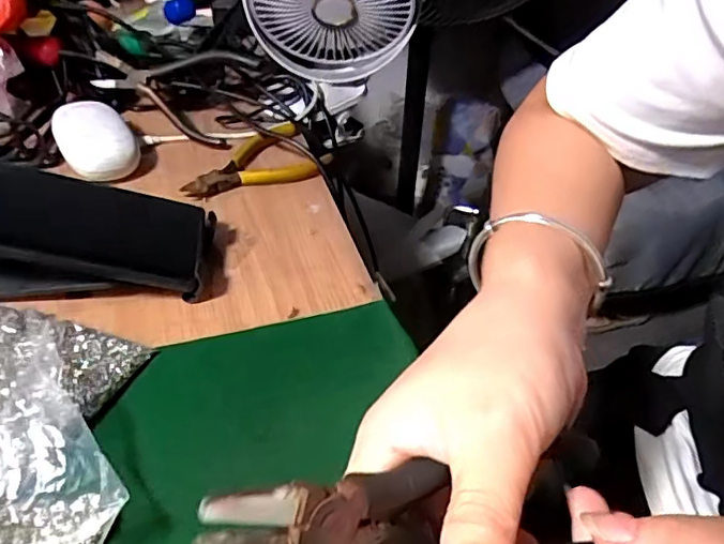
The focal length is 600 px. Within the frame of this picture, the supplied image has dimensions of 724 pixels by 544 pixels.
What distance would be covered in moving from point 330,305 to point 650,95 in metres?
0.210

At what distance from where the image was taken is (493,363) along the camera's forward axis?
180 millimetres

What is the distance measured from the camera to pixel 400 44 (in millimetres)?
564

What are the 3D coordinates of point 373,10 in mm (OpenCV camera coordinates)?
(10, -238, 542)

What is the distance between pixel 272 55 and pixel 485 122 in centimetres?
86.7

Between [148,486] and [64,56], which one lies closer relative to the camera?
[148,486]

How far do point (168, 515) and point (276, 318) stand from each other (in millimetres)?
130

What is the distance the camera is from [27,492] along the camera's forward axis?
0.860ft

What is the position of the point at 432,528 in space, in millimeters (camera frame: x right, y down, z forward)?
(21, 76, 177)

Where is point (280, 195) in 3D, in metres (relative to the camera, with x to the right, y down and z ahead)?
(-0.064, -0.060, 0.465)

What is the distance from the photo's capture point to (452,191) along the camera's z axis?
142.8 centimetres

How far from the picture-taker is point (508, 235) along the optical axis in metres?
0.248

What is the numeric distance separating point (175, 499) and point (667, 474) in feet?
0.841

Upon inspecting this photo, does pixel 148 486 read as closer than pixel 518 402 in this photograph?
No

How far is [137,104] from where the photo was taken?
1.786ft

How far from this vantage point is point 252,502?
15.6 cm

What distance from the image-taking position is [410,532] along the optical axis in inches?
6.93

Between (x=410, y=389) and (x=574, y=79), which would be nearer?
(x=410, y=389)

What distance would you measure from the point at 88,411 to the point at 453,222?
26.12 inches

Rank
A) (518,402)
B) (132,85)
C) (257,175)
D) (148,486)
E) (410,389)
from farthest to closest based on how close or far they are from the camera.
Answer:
1. (132,85)
2. (257,175)
3. (148,486)
4. (410,389)
5. (518,402)

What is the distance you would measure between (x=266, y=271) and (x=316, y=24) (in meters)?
0.270

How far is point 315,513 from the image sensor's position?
0.163 m

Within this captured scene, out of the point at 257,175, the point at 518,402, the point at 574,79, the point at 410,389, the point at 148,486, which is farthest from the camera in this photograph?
the point at 257,175
